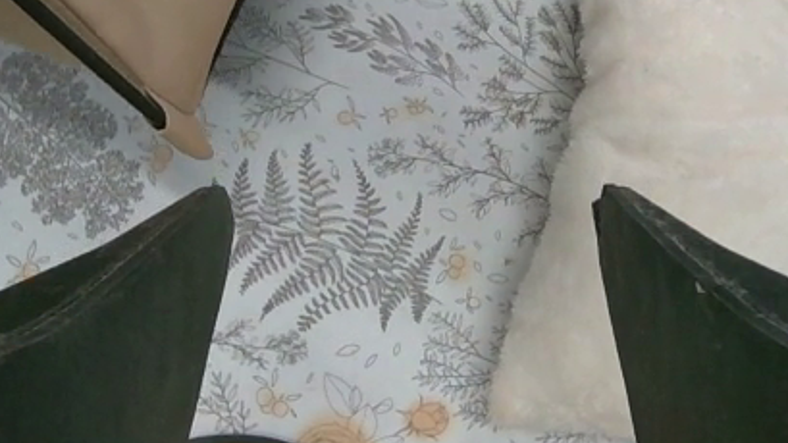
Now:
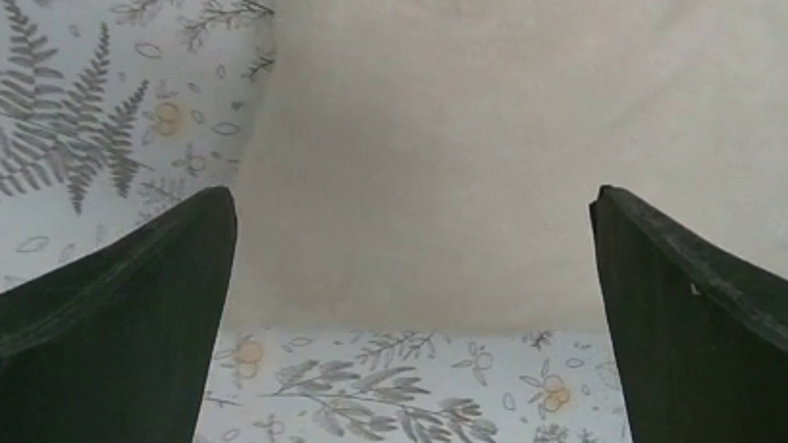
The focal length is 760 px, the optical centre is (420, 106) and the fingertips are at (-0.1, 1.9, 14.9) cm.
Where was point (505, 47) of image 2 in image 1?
[728, 201]
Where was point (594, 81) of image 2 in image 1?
out of view
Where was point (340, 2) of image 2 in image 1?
[606, 168]
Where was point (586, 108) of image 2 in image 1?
out of view
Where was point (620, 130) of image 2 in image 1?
out of view
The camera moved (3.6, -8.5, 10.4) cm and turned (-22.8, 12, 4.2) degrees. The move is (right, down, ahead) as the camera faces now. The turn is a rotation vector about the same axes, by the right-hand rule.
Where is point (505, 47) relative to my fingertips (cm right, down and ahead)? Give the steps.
Same point in image 1: (728, 201)
Lens distortion: small
With the camera's turn undone = (728, 201) rotated by (22.8, -12, -4.2) degrees = (555, -122)
Shift in y = -122 − 47 = -169 px
Pixels from centre = -122 − 106 = -228 px
Depth = (focal length × move down − pixels from centre × move ahead) / shift = (760 × (-8.5) − (-228) × 10.4) / (-169) = (-6460 − (-2371.2)) / (-169) = -4088.8 / (-169) = 24.2 cm
Right of the camera = (x − centre x) × depth / focal length = (505 − 420) × 24.2 / 760 = 2.7 cm
Down from the camera = (y − centre y) × depth / focal length = (47 − 106) × 24.2 / 760 = -1.9 cm
Offset = (right, down, depth) − fingertips = (2.7, -1.9, 24.2) − (-0.1, 1.9, 14.9) = (2.8, -3.8, 9.3) cm
If I closed now, would that point be between the fingertips? no
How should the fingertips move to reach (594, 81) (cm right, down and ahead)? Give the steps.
Same point in image 1: out of view, so can't triangulate
Estimated depth ≈ 25.0 cm
Right of the camera = (x − centre x) × depth / focal length = (594 − 420) × 25.0 / 760 = 5.7 cm
Down from the camera = (y − centre y) × depth / focal length = (81 − 106) × 25.0 / 760 = -0.8 cm
Offset = (right, down, depth) − fingertips = (5.7, -0.8, 25.0) − (-0.1, 1.9, 14.9) = (5.8, -2.7, 10.1) cm
If I closed now, would that point be between the fingertips? no
